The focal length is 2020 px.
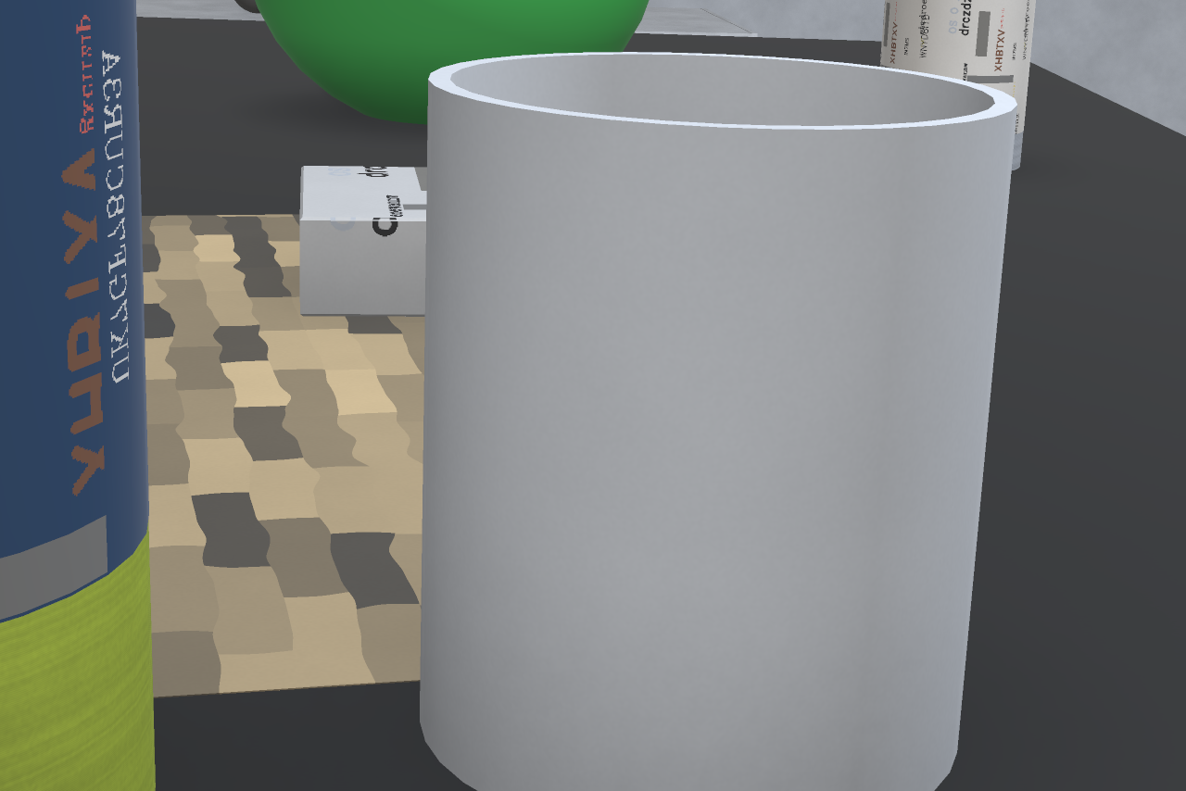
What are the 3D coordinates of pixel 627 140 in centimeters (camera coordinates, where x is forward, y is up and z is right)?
(24.5, 3.1, 0.4)

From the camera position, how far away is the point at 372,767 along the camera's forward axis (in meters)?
0.288

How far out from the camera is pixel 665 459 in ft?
0.835

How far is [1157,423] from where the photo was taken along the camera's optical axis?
47.3 cm

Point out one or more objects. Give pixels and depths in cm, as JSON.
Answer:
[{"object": "mug", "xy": [704, 419], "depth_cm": 25.2}]

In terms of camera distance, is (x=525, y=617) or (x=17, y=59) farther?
(x=525, y=617)

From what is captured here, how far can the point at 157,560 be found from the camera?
1.192ft

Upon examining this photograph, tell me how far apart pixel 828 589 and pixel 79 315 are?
100 millimetres

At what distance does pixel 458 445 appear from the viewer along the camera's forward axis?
0.897ft

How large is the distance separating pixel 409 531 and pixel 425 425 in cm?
9.8

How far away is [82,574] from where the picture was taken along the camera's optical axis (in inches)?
9.51

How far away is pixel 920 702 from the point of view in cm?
27.7

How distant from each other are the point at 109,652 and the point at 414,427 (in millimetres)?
201

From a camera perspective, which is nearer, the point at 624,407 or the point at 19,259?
the point at 19,259

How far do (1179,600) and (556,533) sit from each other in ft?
0.494

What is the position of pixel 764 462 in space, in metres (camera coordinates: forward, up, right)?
(0.254, -0.008, 0.022)

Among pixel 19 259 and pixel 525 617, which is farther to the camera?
pixel 525 617

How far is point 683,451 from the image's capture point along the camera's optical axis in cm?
25.4
